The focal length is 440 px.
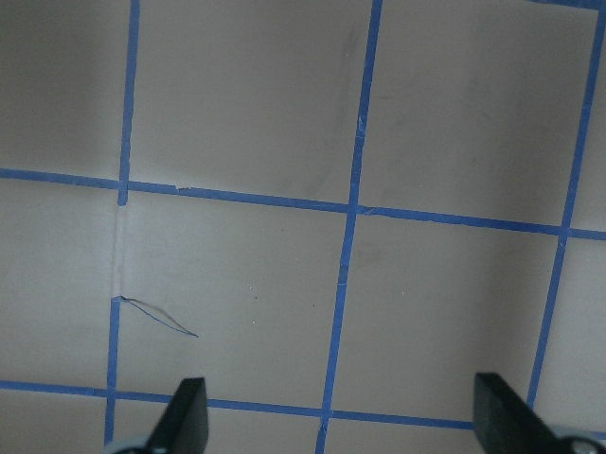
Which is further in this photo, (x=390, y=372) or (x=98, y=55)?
(x=390, y=372)

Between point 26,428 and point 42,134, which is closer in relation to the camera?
point 42,134

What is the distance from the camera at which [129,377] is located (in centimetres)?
49.8

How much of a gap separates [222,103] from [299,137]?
0.09 m

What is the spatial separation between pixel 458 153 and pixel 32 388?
1.777ft

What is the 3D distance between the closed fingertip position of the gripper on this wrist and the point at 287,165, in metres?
0.33

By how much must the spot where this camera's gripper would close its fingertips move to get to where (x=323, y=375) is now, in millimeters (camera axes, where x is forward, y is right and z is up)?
(343, 9, -113)

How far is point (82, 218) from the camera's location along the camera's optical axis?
0.47 meters

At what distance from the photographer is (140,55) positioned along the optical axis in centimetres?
44.9

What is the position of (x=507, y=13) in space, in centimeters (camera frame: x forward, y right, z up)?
(45.2, 20.9, 22.0)

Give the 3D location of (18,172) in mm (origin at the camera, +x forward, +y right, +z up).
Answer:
(463, -302, 58)

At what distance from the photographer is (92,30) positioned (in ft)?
1.46

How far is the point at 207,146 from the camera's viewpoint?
46.3 centimetres

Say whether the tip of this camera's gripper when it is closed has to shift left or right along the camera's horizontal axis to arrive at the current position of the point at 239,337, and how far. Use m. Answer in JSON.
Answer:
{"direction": "left", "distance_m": 0.086}

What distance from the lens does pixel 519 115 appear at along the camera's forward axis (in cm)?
46.7

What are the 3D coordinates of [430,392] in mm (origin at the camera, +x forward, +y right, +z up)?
(509, 145, -191)

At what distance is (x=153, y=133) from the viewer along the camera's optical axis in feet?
1.51

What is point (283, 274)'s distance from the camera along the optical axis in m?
0.48

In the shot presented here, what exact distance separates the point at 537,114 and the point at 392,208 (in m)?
0.18

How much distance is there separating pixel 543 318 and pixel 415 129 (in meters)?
0.26

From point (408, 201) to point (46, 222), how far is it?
0.39 metres

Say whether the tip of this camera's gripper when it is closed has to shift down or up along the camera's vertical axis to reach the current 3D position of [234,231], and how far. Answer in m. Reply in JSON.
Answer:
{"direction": "up", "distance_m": 0.053}

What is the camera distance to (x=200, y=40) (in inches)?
17.64

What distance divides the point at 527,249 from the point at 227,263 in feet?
1.09

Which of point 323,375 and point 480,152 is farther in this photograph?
point 323,375
